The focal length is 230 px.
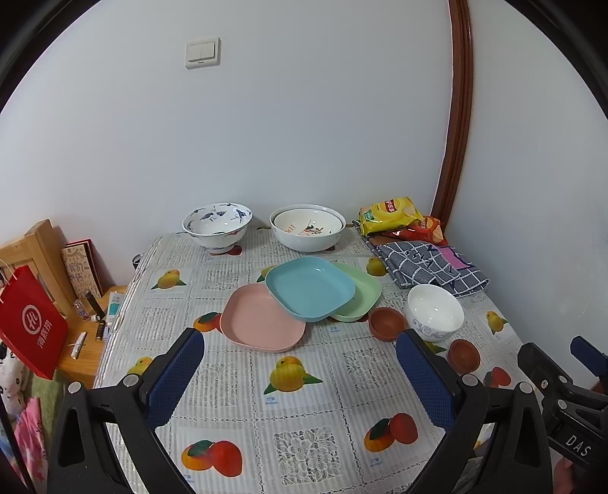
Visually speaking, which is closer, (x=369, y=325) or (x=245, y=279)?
(x=369, y=325)

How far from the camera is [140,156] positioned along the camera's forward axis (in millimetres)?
492

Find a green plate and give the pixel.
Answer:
(359,294)

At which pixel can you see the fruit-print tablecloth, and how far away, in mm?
[304,437], 245 mm

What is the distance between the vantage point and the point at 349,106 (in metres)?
0.535

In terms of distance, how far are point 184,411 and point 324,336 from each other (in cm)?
25.8

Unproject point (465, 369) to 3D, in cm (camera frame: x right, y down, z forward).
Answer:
(28.2, 18.1, 29.7)

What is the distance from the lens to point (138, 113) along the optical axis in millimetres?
420

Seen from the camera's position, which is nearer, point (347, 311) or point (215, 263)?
point (347, 311)

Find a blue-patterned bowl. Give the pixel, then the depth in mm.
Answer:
[216, 226], 617 mm

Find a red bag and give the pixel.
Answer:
(30, 326)

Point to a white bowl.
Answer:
[435,311]

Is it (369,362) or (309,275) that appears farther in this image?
(309,275)

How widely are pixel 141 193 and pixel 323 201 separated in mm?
556

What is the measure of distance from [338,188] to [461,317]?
49.2 centimetres

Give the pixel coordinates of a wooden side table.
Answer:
(79, 361)

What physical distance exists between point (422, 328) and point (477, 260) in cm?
50.3

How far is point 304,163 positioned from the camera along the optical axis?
612 mm

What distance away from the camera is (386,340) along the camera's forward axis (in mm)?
364

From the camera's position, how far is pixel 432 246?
555 millimetres

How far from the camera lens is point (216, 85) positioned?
1.445 feet

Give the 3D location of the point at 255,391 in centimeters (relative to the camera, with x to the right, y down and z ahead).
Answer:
(-6.5, 18.3, 29.7)

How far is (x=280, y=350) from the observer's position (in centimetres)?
33.7
